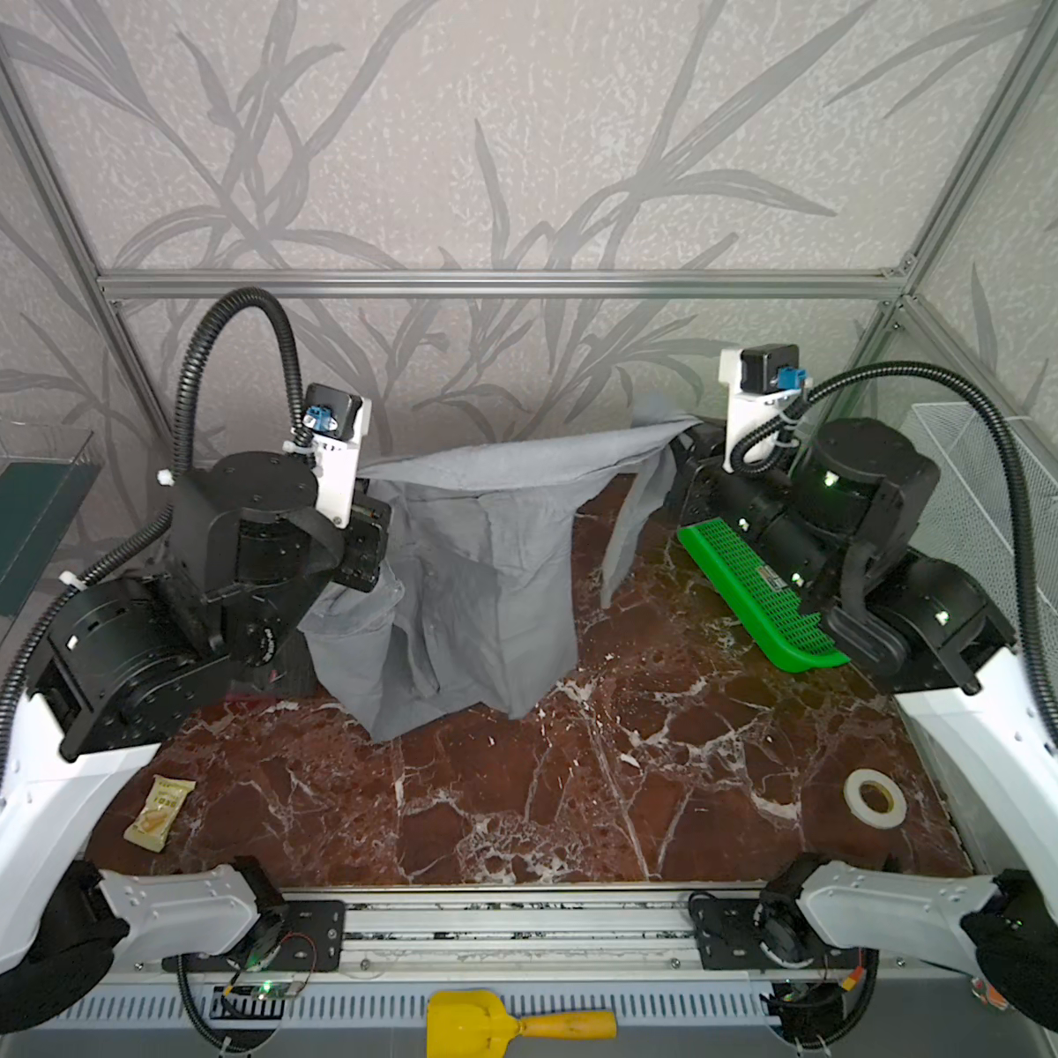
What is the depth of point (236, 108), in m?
0.81
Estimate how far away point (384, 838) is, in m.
0.83
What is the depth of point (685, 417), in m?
0.56
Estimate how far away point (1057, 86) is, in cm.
74.8
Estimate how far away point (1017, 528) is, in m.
0.42
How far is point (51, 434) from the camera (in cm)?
89.2
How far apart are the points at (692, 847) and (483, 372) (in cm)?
78.4
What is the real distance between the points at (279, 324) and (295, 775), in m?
0.69
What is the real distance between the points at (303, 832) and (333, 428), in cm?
63.1
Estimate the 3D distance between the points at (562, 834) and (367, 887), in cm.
25.3
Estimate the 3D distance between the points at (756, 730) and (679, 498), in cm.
56.3
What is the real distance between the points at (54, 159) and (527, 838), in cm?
107.1
